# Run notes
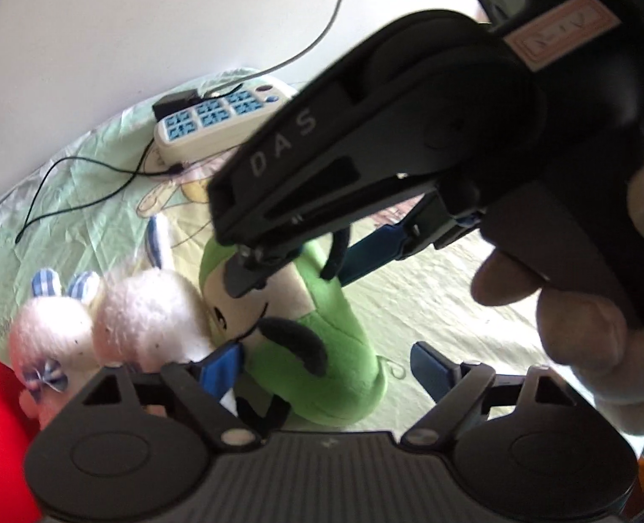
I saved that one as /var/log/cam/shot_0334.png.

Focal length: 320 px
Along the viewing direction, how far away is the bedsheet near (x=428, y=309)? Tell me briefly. I'd say 21.7 centimeters.
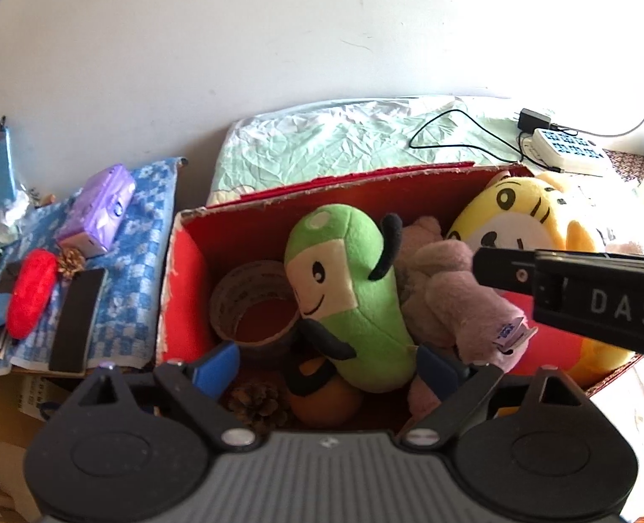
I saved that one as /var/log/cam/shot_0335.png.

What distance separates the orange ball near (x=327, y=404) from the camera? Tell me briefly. Approximately 20.2 centimeters.
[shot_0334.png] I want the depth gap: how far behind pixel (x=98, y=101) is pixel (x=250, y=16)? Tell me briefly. 6.6 centimeters.
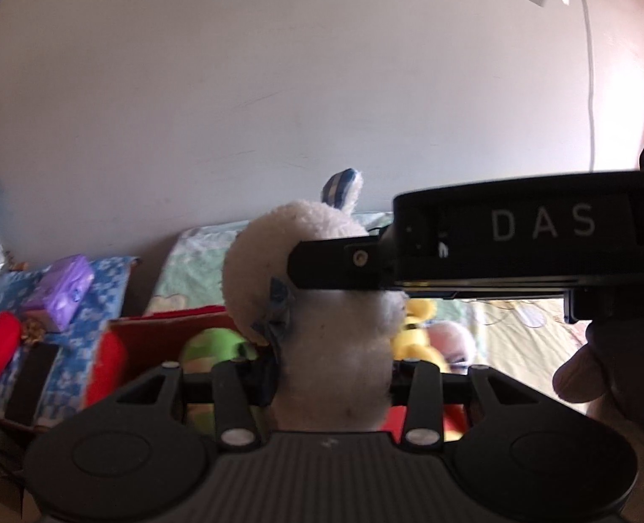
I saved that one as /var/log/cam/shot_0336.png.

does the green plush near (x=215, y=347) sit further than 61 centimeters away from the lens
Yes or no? No
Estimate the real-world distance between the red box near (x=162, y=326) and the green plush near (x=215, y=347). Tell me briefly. Straight line: 7.2 centimeters.
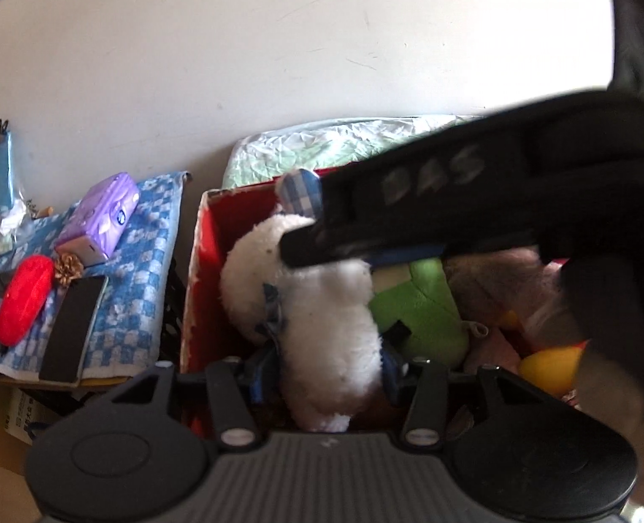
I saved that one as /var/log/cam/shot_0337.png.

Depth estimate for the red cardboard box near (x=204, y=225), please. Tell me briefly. 19.2 centimeters from the camera.
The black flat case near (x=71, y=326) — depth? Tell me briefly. The camera is 30.4 centimeters from the black flat case near (x=71, y=326).
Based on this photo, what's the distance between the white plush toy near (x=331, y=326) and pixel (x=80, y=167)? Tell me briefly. I get 76.6 centimeters.
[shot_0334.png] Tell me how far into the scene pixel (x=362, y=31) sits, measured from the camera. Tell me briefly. That's 62.1 centimeters.
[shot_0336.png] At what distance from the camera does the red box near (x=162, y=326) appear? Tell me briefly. The camera is 27.5 centimeters from the red box near (x=162, y=326).
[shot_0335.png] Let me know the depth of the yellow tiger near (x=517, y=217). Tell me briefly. 18.4 centimeters or so.
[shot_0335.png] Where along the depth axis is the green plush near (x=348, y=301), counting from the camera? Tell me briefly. Its depth is about 18.6 centimeters.
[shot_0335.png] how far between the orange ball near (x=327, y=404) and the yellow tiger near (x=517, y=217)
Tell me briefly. Approximately 18.5 centimeters.
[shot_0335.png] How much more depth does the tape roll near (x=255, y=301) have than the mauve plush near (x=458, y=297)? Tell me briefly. About 14.6 centimeters.
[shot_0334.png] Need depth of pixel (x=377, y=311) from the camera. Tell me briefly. That's 21.8 centimeters.
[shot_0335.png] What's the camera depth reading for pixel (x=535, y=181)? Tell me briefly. The depth is 19.1 centimeters.
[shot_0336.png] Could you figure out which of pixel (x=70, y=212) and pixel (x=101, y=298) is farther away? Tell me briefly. The more distant is pixel (x=70, y=212).
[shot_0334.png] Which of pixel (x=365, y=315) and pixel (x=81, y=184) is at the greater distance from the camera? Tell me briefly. Pixel (x=81, y=184) is more distant.
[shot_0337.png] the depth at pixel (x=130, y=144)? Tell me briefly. I'd estimate 56.2 centimeters.
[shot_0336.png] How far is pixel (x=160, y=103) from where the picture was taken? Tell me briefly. About 52.3 centimeters.
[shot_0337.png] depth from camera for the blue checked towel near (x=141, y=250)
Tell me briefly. It's about 40.2 centimeters away.
